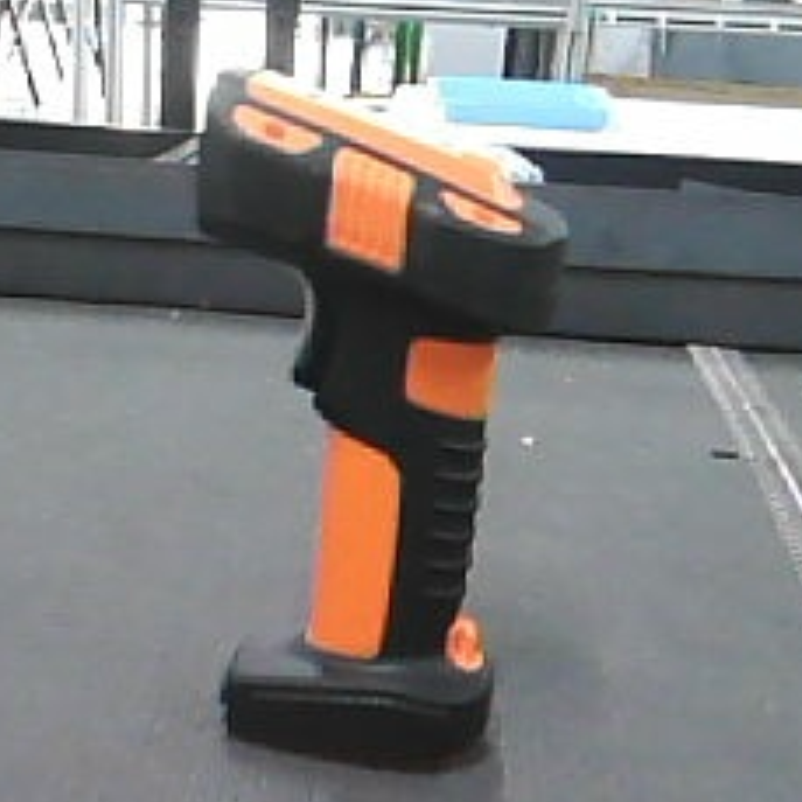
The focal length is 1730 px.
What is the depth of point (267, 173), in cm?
44.4
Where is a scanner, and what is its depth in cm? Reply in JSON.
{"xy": [379, 436], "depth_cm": 48.0}
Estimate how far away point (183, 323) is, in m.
0.98
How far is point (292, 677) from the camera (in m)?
0.50
